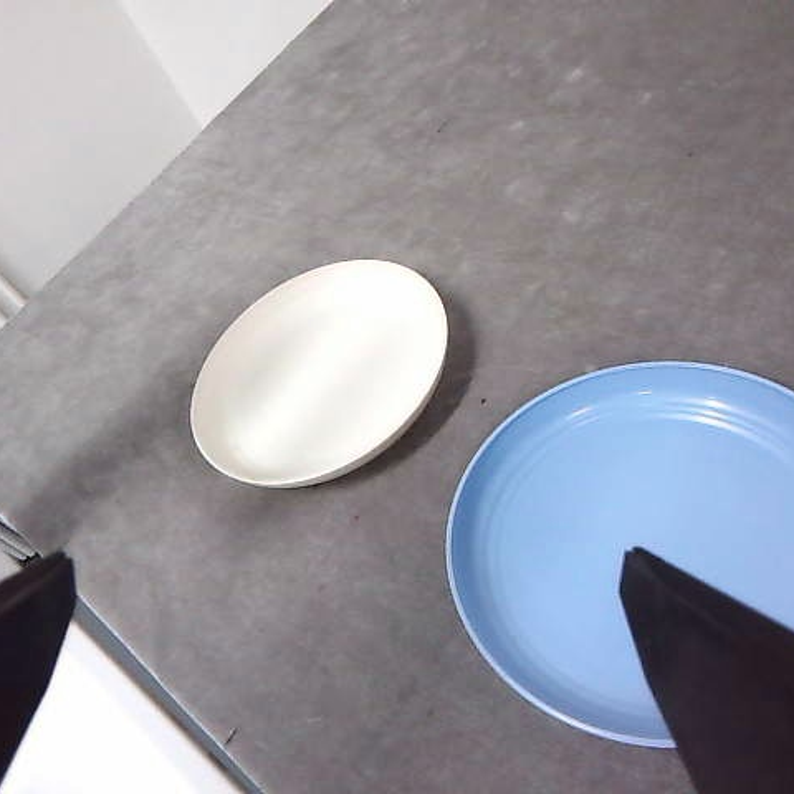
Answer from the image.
Would lining up on the white plate @ [320, 369] mean heading right?
[a] No
[b] Yes
Answer: a
Please say if the blue plate @ [665, 540] is on the left or right of the tool.
[a] right
[b] left
Answer: a
Along the gripper's forward direction, how far do the fingertips have left to the white plate @ [320, 369]?
[a] 415 millimeters
[b] 799 millimeters
[c] 1537 millimeters
Answer: a
How far in front of the tool tip does the blue plate @ [665, 540] sit along the gripper's pointing direction, ignoring sideways offset?
[a] 215 millimeters
[b] 609 millimeters
[c] 304 millimeters
[d] 431 millimeters
Answer: a
